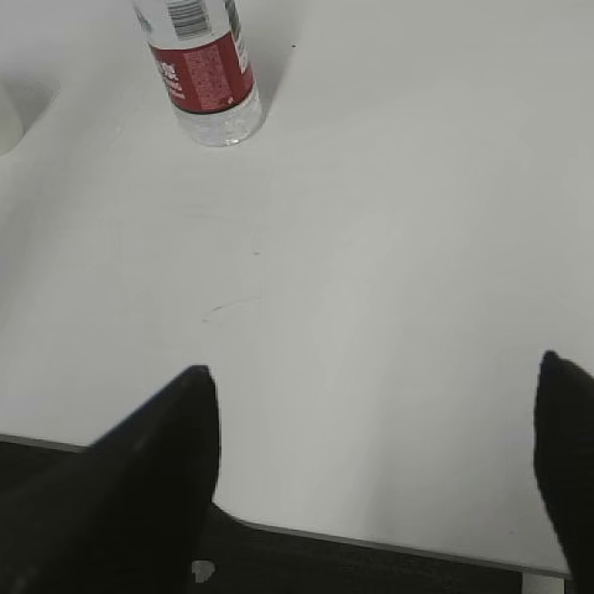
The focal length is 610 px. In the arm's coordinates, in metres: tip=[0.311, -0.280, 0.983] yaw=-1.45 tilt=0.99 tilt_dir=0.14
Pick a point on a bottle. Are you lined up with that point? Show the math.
Bottle: pixel (203, 68)
Spot straight below the gripper: (380, 554)
Gap right in the picture ≈ -0.110 m
Gap up in the picture ≈ 0.282 m
Picture right, in the arm's axes = (cos(yaw), sin(yaw)) = (cos(-1.45), sin(-1.45)) = (0.121, -0.993)
Picture up, in the arm's axes = (-sin(yaw), cos(yaw)) = (0.993, 0.121)
Move = gap right × picture right + gap up × picture up = -0.110 × (0.121, -0.993) + 0.282 × (0.993, 0.121) = (0.267, 0.143) m
New position = tip + move = (0.311, -0.280) + (0.267, 0.143) = (0.578, -0.137) m
Distance to move = √(0.267² + 0.143²) = 0.303 m
Lined up (within 0.02 m)? 0.303 ≥ 0.02, so no
